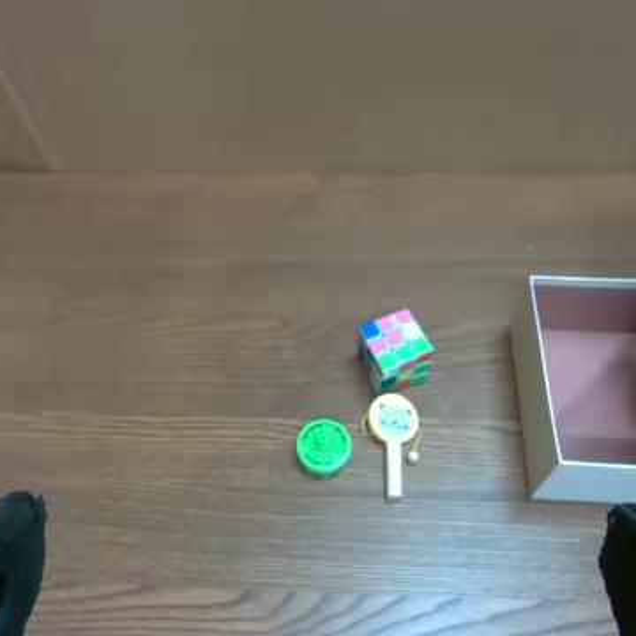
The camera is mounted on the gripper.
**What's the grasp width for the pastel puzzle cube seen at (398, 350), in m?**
About 0.066 metres

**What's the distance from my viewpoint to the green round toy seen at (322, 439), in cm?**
About 54.7 centimetres

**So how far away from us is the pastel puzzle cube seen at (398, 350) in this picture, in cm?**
About 55.8 centimetres

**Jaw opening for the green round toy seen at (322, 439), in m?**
About 0.054 metres

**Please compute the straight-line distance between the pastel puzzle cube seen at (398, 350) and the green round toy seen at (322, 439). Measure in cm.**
About 11.2 centimetres

